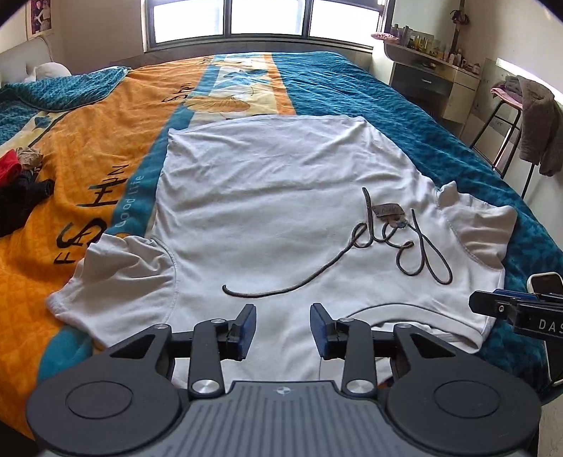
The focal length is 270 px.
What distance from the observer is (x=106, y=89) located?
0.891m

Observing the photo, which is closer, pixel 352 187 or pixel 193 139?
pixel 352 187

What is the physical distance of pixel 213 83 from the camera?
2.669ft

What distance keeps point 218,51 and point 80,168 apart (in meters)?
1.781

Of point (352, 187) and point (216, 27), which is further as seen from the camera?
point (216, 27)

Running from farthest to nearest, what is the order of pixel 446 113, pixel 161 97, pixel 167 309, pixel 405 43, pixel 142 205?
1. pixel 446 113
2. pixel 405 43
3. pixel 161 97
4. pixel 142 205
5. pixel 167 309

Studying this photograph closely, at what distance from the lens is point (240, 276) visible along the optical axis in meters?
0.258

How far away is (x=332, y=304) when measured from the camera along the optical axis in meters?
0.232

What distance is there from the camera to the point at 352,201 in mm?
349

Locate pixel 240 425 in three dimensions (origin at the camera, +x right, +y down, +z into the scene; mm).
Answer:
(-9, 41, 43)

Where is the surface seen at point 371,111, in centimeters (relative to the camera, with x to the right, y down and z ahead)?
(24.6, -32.9, 65.1)

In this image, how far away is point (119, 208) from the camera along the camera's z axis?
33.3cm

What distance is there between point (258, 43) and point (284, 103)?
1548 millimetres

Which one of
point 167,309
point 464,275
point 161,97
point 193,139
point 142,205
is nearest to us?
point 167,309

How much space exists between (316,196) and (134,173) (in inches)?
12.05

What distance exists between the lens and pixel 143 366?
0.059m

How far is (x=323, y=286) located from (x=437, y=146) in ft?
1.496

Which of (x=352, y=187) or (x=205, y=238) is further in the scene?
(x=352, y=187)

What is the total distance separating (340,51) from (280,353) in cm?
224.3

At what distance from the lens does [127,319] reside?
0.648ft

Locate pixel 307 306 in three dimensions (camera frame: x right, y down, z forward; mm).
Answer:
(24, 71, 231)

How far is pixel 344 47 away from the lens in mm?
1729

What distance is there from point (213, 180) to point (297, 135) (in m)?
0.199
